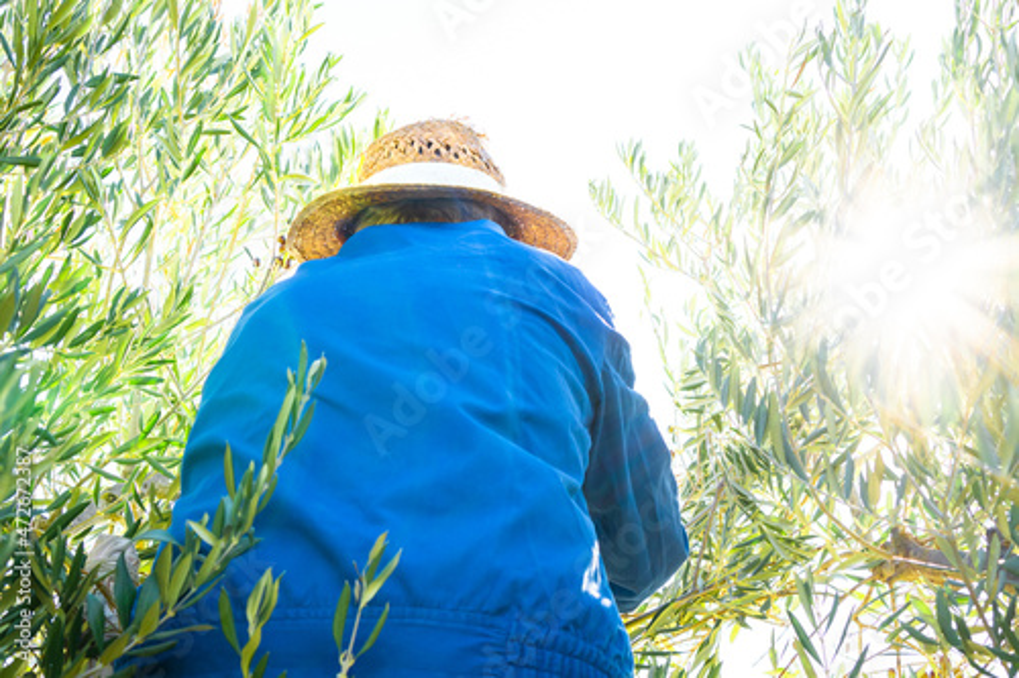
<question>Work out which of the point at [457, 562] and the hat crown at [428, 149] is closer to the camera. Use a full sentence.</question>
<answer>Of the point at [457, 562] and the hat crown at [428, 149], the one in front from the camera's view is the point at [457, 562].</answer>
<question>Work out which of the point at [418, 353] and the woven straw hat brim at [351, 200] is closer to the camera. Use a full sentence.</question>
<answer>Of the point at [418, 353] and the woven straw hat brim at [351, 200], the one in front from the camera's view is the point at [418, 353].</answer>
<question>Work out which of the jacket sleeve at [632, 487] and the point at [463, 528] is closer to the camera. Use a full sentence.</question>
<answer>Of the jacket sleeve at [632, 487] and the point at [463, 528], the one in front from the camera's view is the point at [463, 528].</answer>
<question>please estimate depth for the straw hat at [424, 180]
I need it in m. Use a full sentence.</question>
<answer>The straw hat at [424, 180] lies at roughly 1.524 m from the camera.</answer>
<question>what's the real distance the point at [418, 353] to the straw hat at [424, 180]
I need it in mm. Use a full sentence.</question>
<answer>The 3D distance between the point at [418, 353] and the straw hat at [424, 180] comes to 320 mm.</answer>
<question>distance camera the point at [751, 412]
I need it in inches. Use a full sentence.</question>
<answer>The point at [751, 412] lies at roughly 54.3 in from the camera.</answer>
